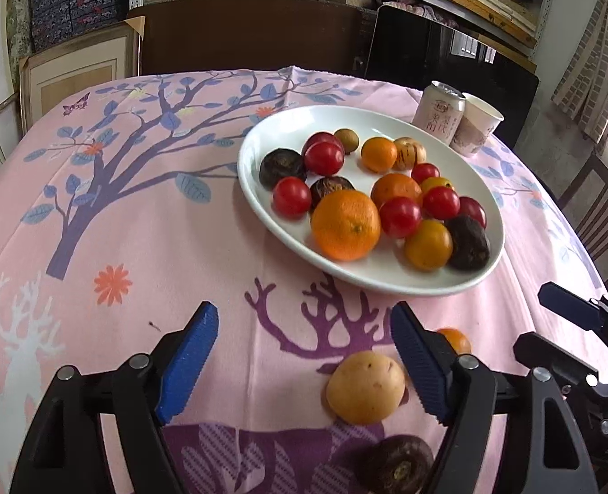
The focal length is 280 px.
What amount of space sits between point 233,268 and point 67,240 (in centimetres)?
15.1

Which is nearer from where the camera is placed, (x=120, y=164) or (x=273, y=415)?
(x=273, y=415)

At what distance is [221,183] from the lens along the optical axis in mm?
237

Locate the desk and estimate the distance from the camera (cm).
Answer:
[172,232], 19.5 cm

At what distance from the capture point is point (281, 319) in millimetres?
169

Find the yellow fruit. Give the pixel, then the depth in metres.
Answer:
[366, 387], 0.121 metres

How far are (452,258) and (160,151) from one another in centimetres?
29.2

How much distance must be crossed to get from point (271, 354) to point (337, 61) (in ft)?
3.529

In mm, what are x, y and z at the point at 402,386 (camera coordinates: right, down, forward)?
(52, 75, 128)

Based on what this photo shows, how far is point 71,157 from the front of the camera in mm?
231

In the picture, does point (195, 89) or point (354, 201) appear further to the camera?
point (195, 89)

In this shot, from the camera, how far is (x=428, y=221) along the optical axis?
7.36 inches

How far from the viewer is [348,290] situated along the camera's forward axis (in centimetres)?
19.1

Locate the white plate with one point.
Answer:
(262, 191)

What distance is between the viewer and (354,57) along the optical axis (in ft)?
2.892

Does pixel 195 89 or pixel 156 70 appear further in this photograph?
pixel 156 70

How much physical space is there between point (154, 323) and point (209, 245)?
0.227 ft

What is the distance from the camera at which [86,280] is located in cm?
15.6

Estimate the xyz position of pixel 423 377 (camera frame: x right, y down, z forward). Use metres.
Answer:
(0.040, 0.044, 0.079)

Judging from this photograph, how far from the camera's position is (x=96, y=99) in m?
0.319
